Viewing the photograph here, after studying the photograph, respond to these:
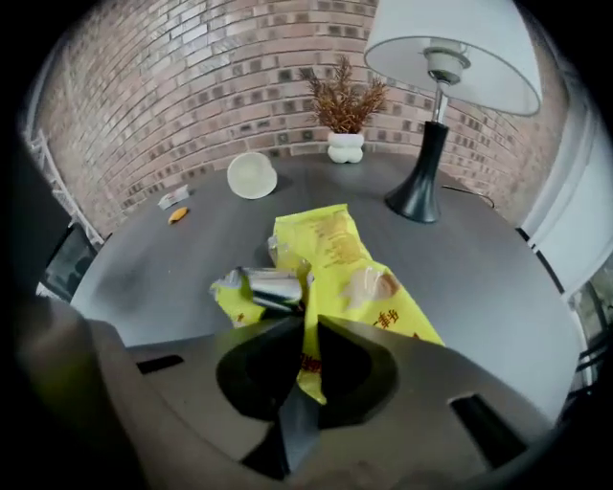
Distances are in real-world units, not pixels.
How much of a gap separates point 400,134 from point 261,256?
75.8 cm

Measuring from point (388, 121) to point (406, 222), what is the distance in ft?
1.914

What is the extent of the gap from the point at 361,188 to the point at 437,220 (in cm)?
14.8

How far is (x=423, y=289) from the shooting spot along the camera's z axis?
0.117 meters

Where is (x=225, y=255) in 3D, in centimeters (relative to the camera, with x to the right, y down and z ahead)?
(-10.3, 1.6, 17.0)

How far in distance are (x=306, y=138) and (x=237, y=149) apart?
300mm

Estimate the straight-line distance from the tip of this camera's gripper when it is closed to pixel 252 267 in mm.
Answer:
74

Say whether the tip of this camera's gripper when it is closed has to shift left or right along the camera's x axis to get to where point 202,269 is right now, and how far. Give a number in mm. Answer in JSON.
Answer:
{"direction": "left", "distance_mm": 122}

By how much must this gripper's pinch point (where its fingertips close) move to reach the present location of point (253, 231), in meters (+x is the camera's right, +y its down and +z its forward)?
(-0.068, -0.069, 0.091)

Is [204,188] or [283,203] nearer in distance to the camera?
[283,203]

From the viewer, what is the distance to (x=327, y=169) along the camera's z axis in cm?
34.6

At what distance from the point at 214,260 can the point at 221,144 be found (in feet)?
2.014

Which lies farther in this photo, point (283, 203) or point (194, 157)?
point (194, 157)

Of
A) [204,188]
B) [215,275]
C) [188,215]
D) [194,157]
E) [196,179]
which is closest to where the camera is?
[215,275]

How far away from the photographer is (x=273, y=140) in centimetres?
51.7

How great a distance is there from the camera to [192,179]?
461 mm

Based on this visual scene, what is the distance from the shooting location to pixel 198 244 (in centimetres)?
18.8

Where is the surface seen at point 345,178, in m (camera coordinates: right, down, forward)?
(0.086, -0.142, 0.301)

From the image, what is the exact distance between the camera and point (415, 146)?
51.6cm

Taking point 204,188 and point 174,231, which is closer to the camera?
point 174,231

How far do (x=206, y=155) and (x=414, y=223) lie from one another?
0.796 m

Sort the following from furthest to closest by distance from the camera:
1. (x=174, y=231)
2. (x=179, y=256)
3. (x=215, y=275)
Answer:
(x=174, y=231) > (x=179, y=256) > (x=215, y=275)

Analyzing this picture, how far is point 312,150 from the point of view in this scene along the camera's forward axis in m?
0.557

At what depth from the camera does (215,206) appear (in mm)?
267

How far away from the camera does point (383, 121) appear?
0.453m

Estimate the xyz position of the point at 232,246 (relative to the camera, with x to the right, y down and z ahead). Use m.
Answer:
(-0.099, 0.006, 0.180)
